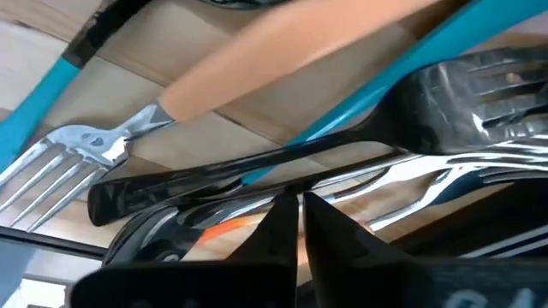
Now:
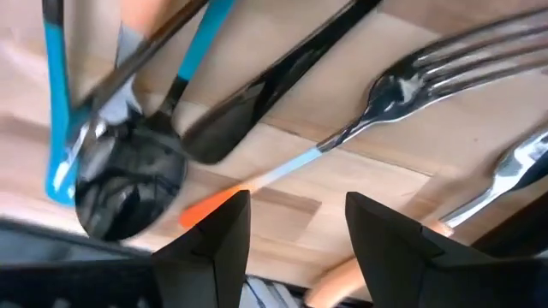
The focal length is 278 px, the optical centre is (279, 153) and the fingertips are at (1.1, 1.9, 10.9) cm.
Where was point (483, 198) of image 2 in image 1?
[407, 209]
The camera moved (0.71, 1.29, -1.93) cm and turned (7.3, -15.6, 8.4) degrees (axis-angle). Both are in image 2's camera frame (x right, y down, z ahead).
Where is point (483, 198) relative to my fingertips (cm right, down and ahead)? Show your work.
Match in image 1: (407, 209)
Lens distortion: small
Corrected for the turn = (407, 209) rotated by (-7.3, 15.6, -8.4) degrees = (534, 232)
Disparity in x = 534 − 483 = 51 px
Pixels from centre = 534 − 279 = 255 px
Depth = (focal length × move right − pixels from centre × move ahead) ÷ disparity = (278 × 0.71 − 255 × (-1.93)) ÷ 51 = (197.38 − (-492.15)) ÷ 51 = 689.53 ÷ 51 = 13.5 cm
Right of the camera = (x − centre x) × depth ÷ focal length = (483 − 279) × 13.5 ÷ 278 = 9.9 cm
Down from the camera = (y − centre y) × depth ÷ focal length = (198 − 153) × 13.5 ÷ 278 = 2.2 cm
Offset = (right, down, depth) − fingertips = (9.9, 2.2, 13.5) − (1.1, 1.9, 10.9) = (8.8, 0.3, 2.6) cm
Between the fingers? no
